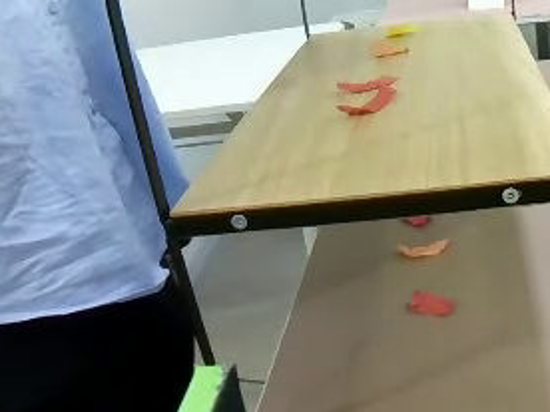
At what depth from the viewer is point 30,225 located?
50.3 cm

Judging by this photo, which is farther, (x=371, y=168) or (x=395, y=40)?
(x=395, y=40)

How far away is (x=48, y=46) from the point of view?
1.736 feet

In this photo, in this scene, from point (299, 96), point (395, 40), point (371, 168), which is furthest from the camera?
point (395, 40)

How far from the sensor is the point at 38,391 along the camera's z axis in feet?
1.82

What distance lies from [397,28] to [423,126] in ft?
0.93

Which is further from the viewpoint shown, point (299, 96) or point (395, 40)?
point (395, 40)

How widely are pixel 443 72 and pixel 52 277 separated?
1.058ft

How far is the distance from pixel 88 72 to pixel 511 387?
1.328 feet

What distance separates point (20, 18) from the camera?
50.7 centimetres

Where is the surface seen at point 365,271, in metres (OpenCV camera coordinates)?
(0.073, 0.054, 0.583)

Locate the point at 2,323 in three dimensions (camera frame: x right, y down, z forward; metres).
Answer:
(-0.202, 0.088, 0.507)

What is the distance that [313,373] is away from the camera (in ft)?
1.56

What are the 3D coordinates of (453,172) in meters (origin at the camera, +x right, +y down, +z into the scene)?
(0.083, -0.015, 0.330)

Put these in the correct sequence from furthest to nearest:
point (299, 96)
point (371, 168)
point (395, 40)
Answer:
1. point (395, 40)
2. point (299, 96)
3. point (371, 168)

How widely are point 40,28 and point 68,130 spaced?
0.264 feet

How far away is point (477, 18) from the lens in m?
0.62

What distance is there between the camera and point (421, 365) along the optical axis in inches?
18.10

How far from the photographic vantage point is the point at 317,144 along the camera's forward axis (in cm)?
40.0

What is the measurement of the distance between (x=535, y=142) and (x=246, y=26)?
11.357 ft

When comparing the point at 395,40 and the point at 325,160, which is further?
the point at 395,40

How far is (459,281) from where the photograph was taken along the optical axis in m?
0.54

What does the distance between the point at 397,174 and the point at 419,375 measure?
169 mm
